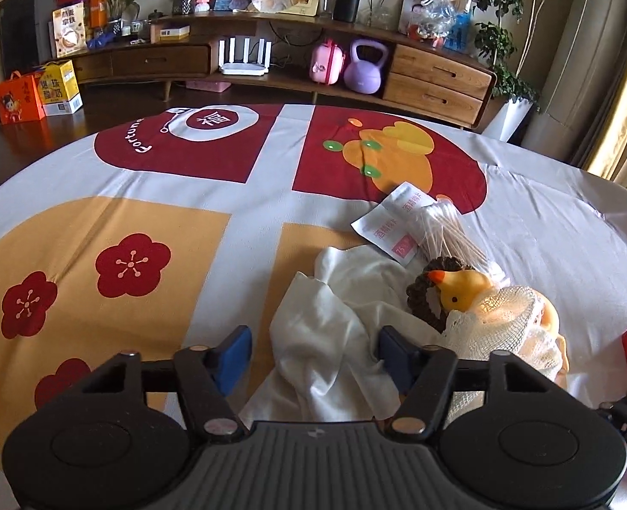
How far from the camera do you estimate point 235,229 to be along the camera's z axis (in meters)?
0.223

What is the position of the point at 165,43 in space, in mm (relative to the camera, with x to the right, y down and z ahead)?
(-719, -1023, 1181)

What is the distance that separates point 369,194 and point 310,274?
106 mm

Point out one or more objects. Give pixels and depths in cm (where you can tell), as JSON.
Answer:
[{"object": "cream mesh cloth", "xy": [507, 334]}, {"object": "crumpled white cloth", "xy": [331, 326], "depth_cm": 15.4}, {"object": "white sachet", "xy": [393, 222], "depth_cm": 24.0}, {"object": "patterned tablecloth", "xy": [148, 210], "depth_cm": 22.3}, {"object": "yellow duck", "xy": [460, 289], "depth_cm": 16.0}]

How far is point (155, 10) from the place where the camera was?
1.249 meters

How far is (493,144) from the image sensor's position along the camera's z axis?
0.422 meters

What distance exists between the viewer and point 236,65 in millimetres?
1377

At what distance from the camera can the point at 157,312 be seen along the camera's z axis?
0.169 meters

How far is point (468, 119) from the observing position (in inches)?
54.42

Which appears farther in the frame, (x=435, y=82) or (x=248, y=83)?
(x=248, y=83)

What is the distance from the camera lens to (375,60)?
1.285m

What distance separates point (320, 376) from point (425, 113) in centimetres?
156.3

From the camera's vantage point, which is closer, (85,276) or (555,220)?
(85,276)

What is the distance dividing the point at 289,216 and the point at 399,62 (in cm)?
136.5

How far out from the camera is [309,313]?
16.2 cm

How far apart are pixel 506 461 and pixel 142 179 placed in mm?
296

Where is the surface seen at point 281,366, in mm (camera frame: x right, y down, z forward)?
(-15, 52, 142)

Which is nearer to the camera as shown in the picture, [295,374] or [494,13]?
[295,374]
